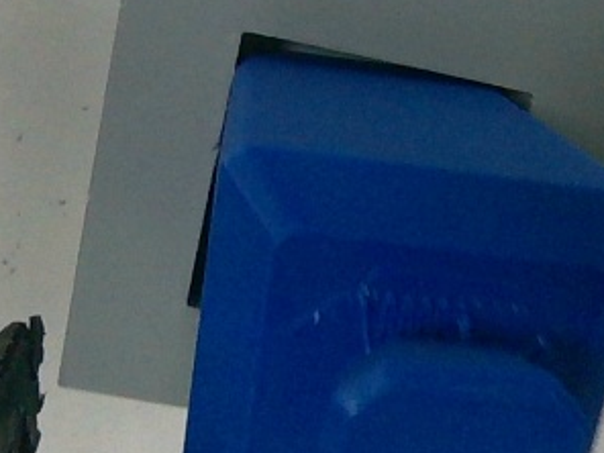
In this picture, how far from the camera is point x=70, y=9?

~200 mm.

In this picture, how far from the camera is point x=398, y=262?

~81 mm.

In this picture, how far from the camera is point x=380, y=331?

~83 mm.

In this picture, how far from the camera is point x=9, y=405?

~97 mm.

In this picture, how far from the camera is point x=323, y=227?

~80 mm.

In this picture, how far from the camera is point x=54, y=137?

~212 mm.

